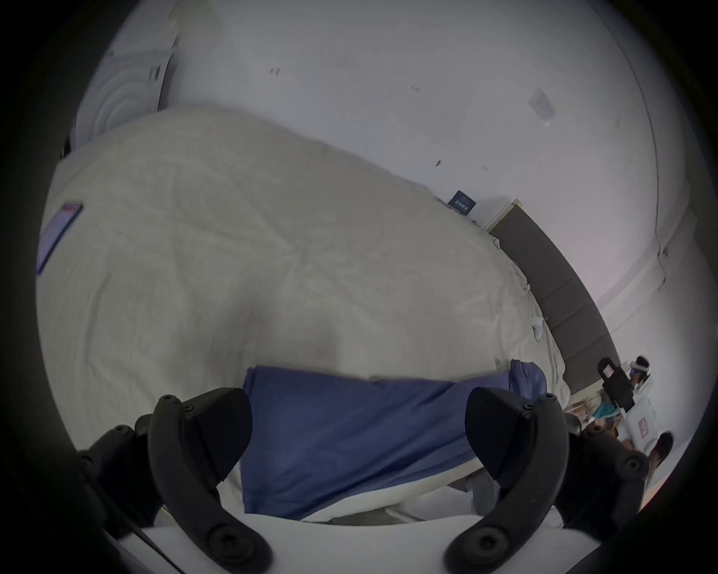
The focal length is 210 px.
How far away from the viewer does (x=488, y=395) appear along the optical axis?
7.3 centimetres

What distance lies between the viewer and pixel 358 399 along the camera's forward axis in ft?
0.74

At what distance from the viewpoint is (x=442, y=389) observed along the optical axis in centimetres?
28.2

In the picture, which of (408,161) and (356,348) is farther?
(408,161)

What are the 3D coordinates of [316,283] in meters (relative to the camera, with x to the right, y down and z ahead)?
(-0.063, -0.006, 0.305)

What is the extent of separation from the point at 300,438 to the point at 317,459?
2.9cm

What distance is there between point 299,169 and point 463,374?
0.61m

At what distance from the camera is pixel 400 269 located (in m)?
0.43

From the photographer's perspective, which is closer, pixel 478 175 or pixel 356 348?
pixel 356 348

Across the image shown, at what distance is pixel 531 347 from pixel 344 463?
2.518 feet

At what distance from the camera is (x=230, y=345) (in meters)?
0.20

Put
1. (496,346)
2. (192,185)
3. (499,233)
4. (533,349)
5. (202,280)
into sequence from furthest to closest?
1. (499,233)
2. (533,349)
3. (496,346)
4. (192,185)
5. (202,280)

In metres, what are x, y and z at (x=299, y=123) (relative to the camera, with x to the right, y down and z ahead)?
(-0.295, -0.801, 0.806)

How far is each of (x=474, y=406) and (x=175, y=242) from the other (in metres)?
0.36

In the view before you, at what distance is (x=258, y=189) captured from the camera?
366 millimetres

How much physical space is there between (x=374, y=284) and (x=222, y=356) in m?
0.26

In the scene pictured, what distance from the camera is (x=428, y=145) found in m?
0.92

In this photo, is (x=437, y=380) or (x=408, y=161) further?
(x=408, y=161)

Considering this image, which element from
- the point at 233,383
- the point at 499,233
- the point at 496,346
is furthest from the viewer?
the point at 499,233

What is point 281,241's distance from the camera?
1.038ft

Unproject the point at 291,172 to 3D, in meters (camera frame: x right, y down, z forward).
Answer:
(-0.172, -0.290, 0.468)

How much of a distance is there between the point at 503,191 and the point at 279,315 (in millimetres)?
1515

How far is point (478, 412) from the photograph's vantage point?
7.5 cm
